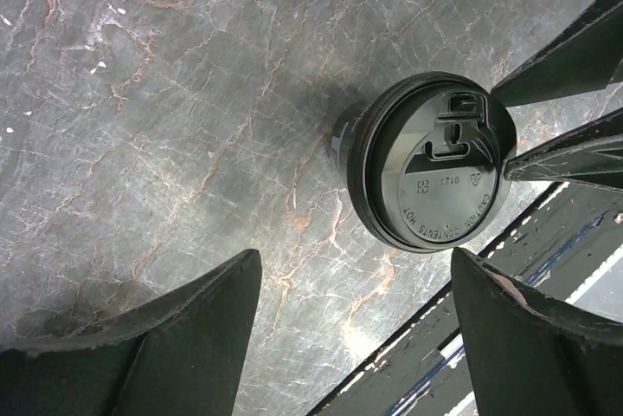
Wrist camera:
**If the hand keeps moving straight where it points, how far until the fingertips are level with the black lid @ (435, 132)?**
5.2 cm

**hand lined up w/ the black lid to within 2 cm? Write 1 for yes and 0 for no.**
0

